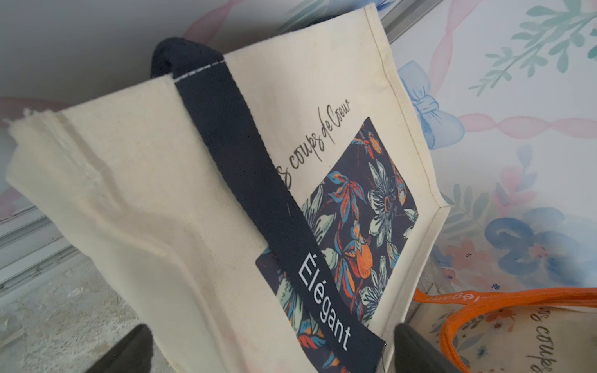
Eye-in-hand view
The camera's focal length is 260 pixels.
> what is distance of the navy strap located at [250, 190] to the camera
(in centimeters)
13.6 centimeters.
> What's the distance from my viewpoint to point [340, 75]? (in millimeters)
236 millimeters.
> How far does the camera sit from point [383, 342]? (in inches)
9.0 inches.
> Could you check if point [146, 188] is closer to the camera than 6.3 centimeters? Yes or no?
No.
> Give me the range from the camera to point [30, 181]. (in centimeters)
7.4 centimeters.
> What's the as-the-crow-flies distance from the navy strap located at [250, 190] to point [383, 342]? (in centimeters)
18.0 centimeters.
